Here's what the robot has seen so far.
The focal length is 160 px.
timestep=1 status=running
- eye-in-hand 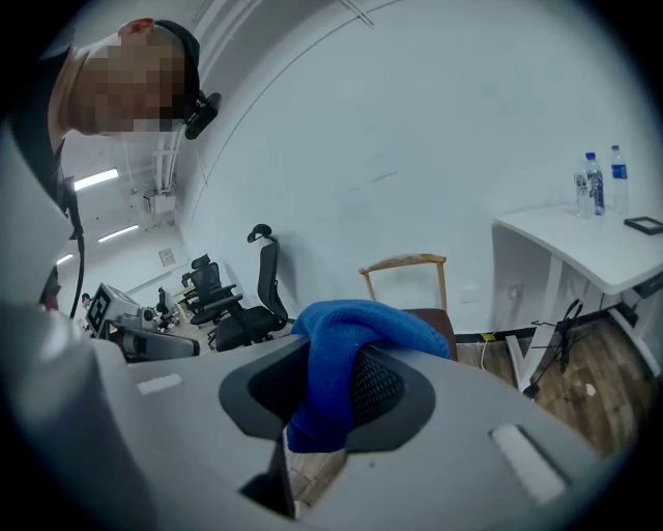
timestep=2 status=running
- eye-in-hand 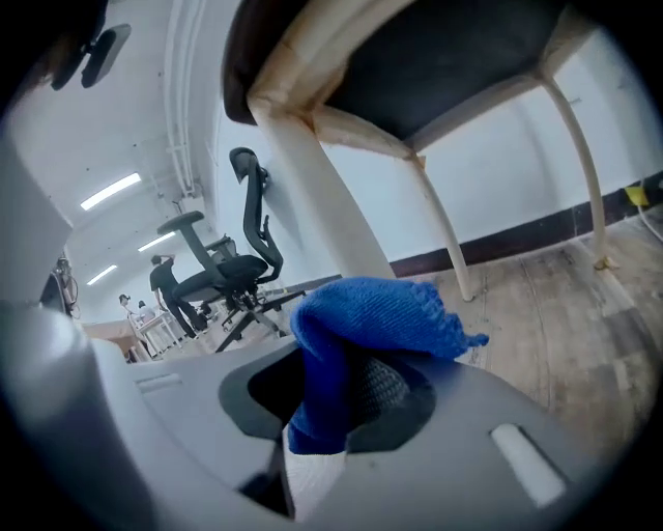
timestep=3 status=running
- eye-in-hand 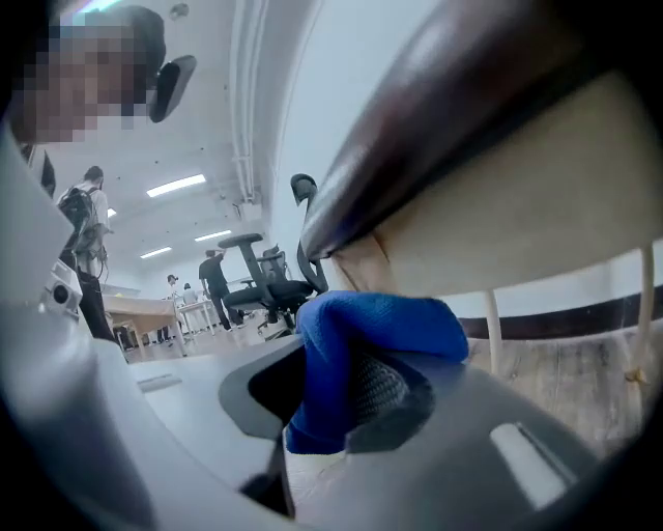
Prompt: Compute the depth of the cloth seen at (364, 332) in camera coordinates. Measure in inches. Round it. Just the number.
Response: 3

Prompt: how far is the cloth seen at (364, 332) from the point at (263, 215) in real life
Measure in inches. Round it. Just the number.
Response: 212

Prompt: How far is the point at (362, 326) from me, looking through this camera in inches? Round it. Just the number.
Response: 3

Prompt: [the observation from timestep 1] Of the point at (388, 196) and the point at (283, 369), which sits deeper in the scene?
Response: point at (388, 196)

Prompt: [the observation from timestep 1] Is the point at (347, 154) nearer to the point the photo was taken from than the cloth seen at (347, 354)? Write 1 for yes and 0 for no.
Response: 0

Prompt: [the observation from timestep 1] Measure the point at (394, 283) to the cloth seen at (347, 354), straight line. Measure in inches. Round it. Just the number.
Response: 35

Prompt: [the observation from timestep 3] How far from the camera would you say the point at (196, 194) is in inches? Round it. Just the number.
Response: 121

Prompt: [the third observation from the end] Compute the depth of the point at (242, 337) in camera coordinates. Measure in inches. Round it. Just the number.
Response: 36

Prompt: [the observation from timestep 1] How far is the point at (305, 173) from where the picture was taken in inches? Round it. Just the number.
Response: 37

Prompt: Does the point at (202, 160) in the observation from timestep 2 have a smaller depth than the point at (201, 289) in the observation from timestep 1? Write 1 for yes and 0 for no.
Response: 0

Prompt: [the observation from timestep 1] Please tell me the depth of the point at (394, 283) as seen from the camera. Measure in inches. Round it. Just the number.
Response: 35

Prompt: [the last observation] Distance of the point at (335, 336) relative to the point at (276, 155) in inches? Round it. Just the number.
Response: 104

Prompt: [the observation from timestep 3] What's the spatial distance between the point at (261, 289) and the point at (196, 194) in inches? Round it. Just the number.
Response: 169

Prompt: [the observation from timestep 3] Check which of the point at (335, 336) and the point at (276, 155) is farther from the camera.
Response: point at (276, 155)

